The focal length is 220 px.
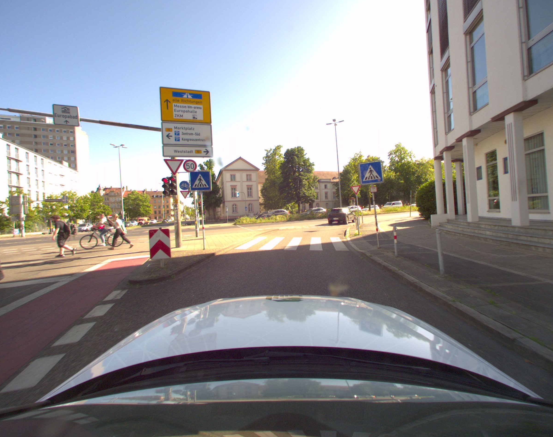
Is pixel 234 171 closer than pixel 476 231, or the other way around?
pixel 476 231

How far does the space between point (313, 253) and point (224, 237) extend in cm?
725

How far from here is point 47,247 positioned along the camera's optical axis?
532 inches

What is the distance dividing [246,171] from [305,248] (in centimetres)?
5102

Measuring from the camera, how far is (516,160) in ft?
27.0

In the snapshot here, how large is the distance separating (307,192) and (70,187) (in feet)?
239

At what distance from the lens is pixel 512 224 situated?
698 cm

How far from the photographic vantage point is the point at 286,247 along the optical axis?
924 cm

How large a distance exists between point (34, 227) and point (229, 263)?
61.2 meters

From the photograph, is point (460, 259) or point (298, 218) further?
point (298, 218)

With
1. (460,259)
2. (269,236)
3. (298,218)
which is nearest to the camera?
(460,259)

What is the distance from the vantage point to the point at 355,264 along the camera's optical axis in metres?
6.31

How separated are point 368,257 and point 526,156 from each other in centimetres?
728

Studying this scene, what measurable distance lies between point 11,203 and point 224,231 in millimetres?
48028

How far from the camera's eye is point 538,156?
24.7 ft

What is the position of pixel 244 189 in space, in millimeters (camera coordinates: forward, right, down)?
(57525, -8161, -7308)

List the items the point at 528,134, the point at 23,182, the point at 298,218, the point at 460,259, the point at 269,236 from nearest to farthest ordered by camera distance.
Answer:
1. the point at 460,259
2. the point at 528,134
3. the point at 269,236
4. the point at 298,218
5. the point at 23,182

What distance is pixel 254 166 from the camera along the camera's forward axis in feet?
190

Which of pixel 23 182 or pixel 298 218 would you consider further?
pixel 23 182

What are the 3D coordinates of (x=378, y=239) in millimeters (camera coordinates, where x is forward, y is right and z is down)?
(10474, 4760, 941)

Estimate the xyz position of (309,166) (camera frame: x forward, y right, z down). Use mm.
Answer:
(53096, 7943, -12369)

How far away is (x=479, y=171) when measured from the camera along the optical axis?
1100cm

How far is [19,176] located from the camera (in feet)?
158
